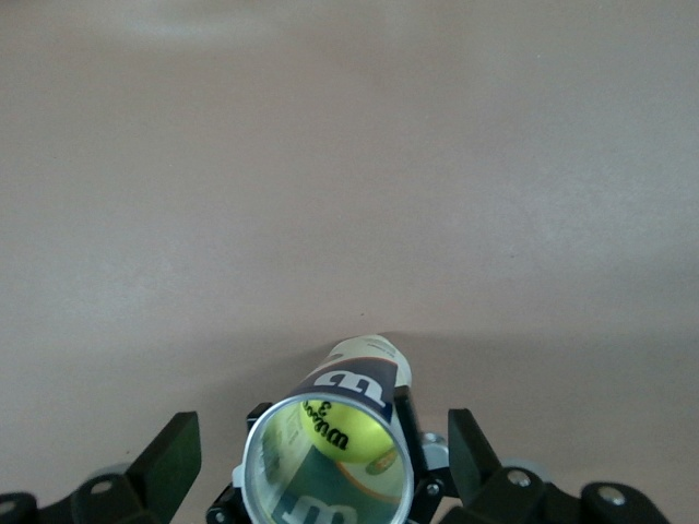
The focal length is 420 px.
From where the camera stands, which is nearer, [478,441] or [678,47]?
[478,441]

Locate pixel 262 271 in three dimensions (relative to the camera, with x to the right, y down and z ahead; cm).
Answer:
(-8.5, 0.7, 40.3)

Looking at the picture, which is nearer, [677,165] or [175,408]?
[677,165]

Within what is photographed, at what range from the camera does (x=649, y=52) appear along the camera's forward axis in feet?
1.20

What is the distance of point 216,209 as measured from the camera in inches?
16.16

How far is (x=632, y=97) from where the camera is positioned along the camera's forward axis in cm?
36.6

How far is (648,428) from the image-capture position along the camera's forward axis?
1.172 ft

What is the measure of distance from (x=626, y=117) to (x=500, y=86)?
0.11 m

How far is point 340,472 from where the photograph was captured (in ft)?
0.70

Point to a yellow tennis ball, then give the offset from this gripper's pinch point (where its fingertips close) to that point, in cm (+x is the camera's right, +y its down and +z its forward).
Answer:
(344, 432), offset (0.7, 2.7, 5.4)

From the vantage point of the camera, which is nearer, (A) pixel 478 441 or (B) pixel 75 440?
(A) pixel 478 441

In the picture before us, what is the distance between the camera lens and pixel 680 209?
14.10 inches

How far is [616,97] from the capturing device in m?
0.37

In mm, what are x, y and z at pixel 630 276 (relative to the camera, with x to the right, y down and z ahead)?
(241, 11, 362)

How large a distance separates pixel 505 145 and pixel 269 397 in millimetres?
318

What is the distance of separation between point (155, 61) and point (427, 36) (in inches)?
10.65

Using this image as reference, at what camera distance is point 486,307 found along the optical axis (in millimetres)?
377

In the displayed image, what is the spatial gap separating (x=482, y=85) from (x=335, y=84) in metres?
0.14
